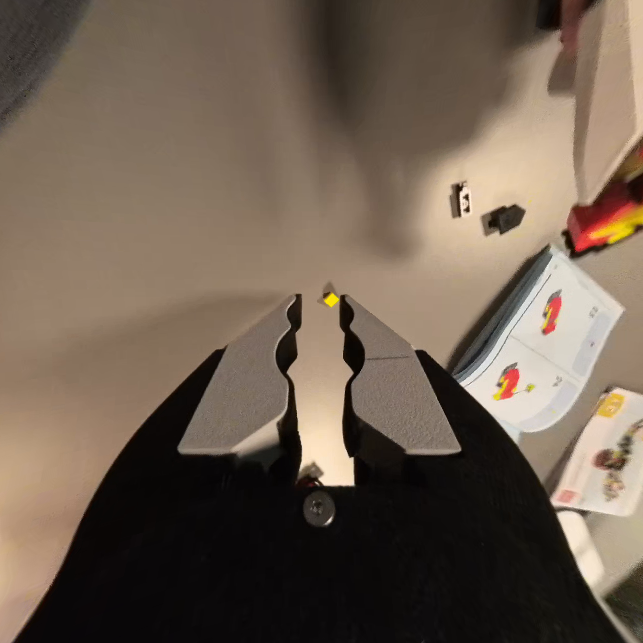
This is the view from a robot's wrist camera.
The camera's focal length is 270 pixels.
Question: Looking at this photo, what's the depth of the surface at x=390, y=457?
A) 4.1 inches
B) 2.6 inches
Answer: B

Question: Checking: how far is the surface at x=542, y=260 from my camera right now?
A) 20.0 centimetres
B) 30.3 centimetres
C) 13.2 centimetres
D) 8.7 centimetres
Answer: A

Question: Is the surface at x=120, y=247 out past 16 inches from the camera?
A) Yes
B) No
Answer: B

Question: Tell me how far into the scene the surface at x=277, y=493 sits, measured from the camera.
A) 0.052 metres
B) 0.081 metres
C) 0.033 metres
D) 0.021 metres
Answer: A

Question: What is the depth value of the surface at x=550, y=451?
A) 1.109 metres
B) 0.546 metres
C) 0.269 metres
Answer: C

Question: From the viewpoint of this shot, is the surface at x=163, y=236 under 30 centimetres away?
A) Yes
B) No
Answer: A

